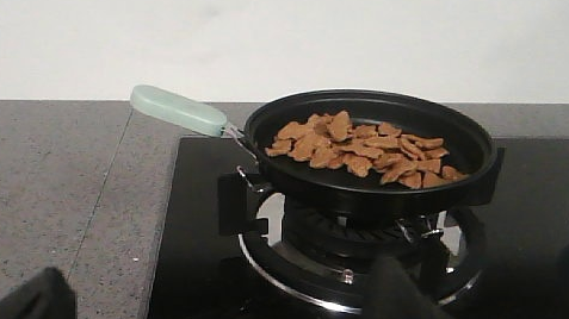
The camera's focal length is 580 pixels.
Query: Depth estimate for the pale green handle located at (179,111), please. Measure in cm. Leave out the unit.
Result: 37.3
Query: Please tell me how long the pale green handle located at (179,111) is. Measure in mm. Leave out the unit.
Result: 64
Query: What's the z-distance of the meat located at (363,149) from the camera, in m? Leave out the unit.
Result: 0.405
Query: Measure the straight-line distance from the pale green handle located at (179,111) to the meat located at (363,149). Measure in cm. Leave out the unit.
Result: 13.1
